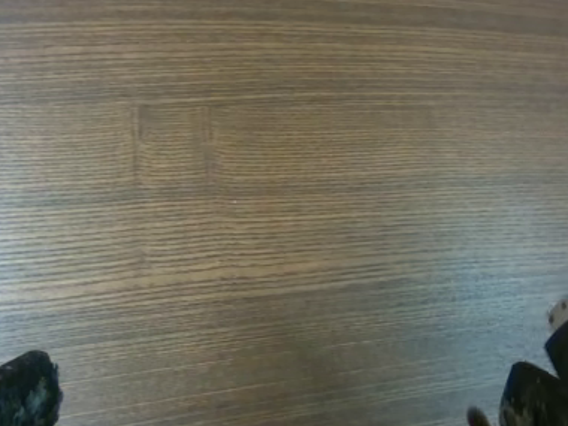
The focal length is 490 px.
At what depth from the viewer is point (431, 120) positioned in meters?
0.290

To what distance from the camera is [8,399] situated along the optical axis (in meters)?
0.079

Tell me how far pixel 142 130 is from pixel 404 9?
0.174m

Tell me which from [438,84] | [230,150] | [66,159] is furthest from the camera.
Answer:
[438,84]

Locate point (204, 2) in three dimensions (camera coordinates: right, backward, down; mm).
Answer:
(-44, -264, -115)

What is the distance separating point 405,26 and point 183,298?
0.678ft

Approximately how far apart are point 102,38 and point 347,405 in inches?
9.11

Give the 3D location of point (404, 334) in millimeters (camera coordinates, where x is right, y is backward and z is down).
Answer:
(67, -271, 68)

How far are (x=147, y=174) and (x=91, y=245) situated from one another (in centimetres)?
4.4

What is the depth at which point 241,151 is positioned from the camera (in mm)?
260

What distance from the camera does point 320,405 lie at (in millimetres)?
254

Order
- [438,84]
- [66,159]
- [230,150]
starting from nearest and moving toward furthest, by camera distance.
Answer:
1. [66,159]
2. [230,150]
3. [438,84]

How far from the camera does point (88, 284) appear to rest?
234 mm

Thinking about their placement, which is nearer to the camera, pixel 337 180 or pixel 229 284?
pixel 229 284

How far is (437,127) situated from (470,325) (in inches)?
4.65

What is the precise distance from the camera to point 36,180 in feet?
0.765

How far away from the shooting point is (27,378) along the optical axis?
0.278 feet

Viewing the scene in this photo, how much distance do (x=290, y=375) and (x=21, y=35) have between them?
0.720 feet

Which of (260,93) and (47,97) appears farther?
(260,93)

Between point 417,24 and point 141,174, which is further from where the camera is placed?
point 417,24

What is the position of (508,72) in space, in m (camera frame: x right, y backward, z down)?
(0.145, -0.309, -0.090)

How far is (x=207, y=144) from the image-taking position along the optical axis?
0.256 meters

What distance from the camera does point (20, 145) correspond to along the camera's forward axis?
0.765 ft
